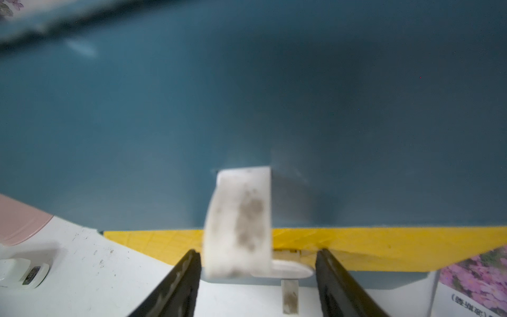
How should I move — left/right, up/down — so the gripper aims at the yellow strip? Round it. Right: 5 centimeters, then up: 1 centimeter.
